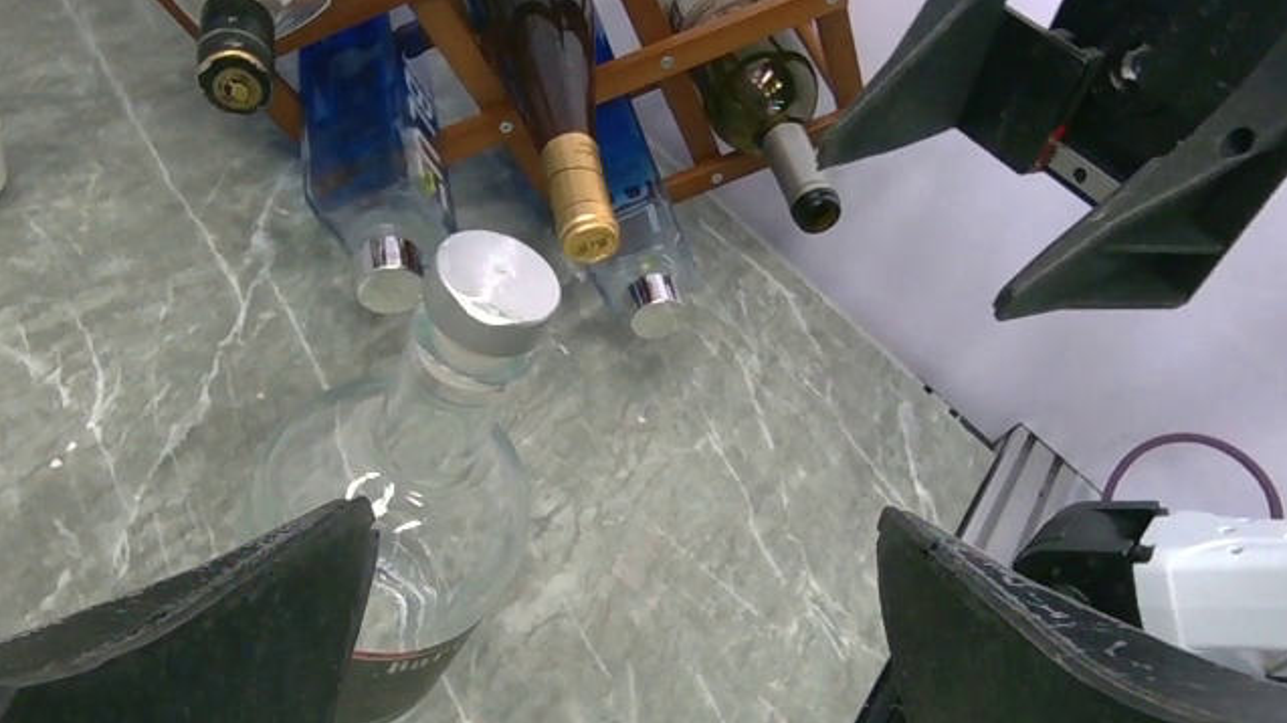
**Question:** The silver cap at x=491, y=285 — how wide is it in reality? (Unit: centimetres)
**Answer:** Probably around 2.9 cm.

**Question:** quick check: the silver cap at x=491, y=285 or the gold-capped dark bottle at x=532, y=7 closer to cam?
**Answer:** The silver cap, it seems.

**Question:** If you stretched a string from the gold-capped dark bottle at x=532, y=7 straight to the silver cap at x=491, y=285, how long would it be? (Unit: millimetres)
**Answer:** roughly 325 mm

